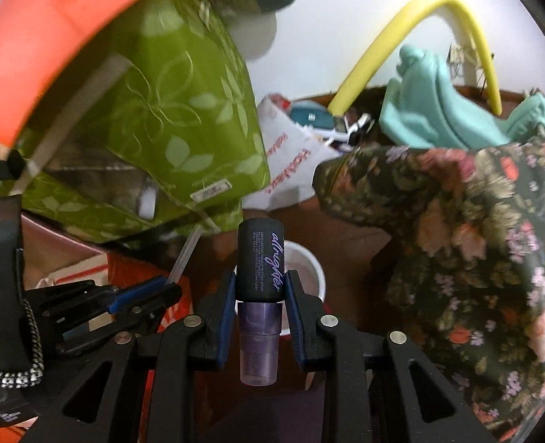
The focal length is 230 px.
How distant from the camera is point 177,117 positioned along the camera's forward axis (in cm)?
19.1

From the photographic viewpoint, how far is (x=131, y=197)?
1.037ft

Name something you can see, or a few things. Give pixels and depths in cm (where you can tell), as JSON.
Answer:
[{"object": "floral bedspread", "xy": [467, 217]}, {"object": "small spray bottle", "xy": [261, 269], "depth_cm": 11.0}, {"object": "orange board", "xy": [60, 43]}, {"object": "yellow foam tube", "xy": [393, 40]}]

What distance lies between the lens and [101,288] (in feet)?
0.45

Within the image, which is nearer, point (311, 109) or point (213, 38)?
point (213, 38)

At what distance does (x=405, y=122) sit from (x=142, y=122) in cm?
65.5

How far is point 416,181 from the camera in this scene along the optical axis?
0.19 meters

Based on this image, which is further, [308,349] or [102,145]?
[102,145]

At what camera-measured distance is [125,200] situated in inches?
12.17

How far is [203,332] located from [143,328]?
0.07 meters

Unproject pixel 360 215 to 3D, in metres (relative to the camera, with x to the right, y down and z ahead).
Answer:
(0.127, -0.008, 0.312)

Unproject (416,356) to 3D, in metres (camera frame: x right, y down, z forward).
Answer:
(0.048, 0.043, 0.054)

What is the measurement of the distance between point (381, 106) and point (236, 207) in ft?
2.10

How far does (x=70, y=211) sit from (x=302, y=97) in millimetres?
754

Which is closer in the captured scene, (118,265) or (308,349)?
(308,349)

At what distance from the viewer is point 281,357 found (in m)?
0.55

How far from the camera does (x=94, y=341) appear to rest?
0.270 ft

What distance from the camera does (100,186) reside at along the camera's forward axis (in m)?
0.25
